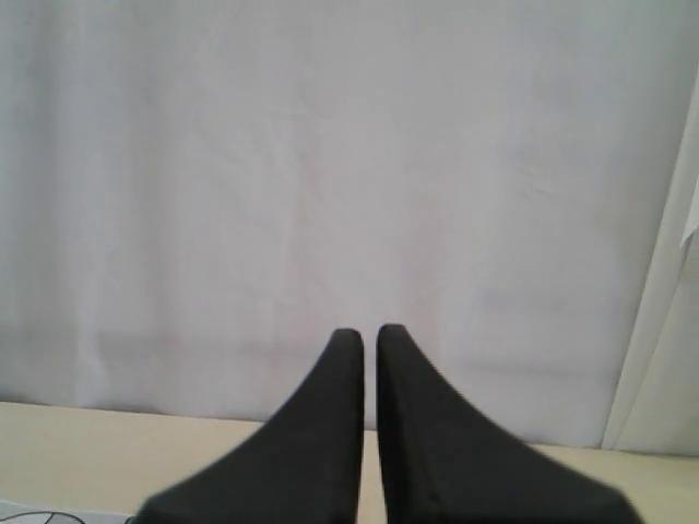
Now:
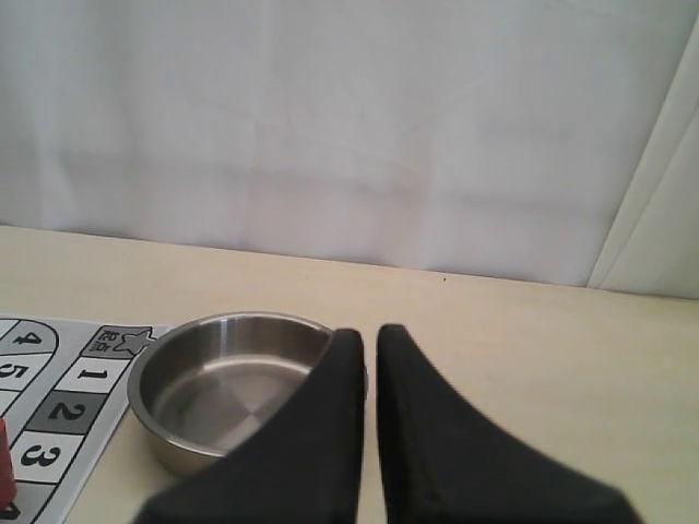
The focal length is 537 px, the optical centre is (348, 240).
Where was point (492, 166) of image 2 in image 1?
[494, 334]
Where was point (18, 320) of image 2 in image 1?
[51, 514]
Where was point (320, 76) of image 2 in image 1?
[332, 261]
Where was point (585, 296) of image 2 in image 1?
[601, 459]
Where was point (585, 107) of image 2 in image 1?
[575, 279]
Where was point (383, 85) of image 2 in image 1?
[389, 266]
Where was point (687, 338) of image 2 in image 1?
out of view
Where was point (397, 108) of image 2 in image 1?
[402, 285]
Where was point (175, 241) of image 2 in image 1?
[198, 414]
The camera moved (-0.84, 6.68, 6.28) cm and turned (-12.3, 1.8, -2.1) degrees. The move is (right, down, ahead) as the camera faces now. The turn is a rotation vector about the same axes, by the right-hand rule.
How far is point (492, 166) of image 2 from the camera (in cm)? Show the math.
Match in image 1: (494, 334)
Lens distortion: small
With the camera's turn undone = (494, 334) rotated by (12.3, -1.8, 2.1) degrees = (473, 222)
Shift in y = 222 − 166 = 56 px
Pixels from centre = 222 − 240 = -18 px
Depth = (focal length × move down − pixels from centre × move ahead) ÷ shift = (537 × 6.68 − (-18) × 6.28) ÷ 56 = (3587.16 − (-113.04)) ÷ 56 = 3700.2 ÷ 56 = 66.1 cm
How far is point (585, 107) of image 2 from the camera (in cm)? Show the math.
Match in image 1: (575, 279)
Lens distortion: small
With the camera's turn undone = (575, 279) rotated by (12.3, -1.8, 2.1) degrees = (557, 171)
Shift in y = 171 − 107 = 64 px
Pixels from centre = 171 − 240 = -69 px
Depth = (focal length × move down − pixels from centre × move ahead) ÷ shift = (537 × 6.68 − (-69) × 6.28) ÷ 64 = (3587.16 − (-433.32)) ÷ 64 = 4020.48 ÷ 64 = 62.8 cm
